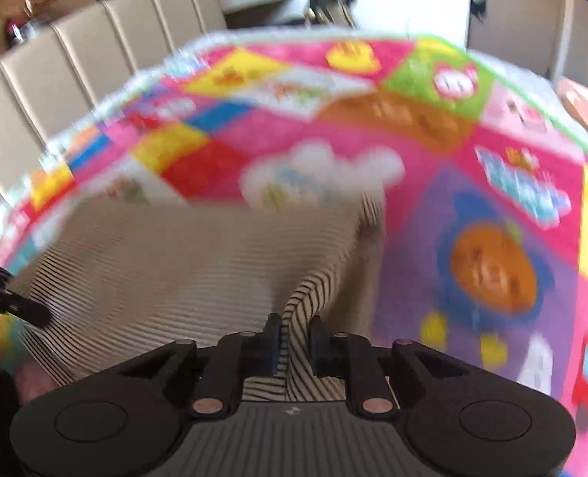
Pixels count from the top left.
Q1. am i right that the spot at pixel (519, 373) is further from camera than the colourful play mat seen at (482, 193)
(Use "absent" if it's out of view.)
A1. No

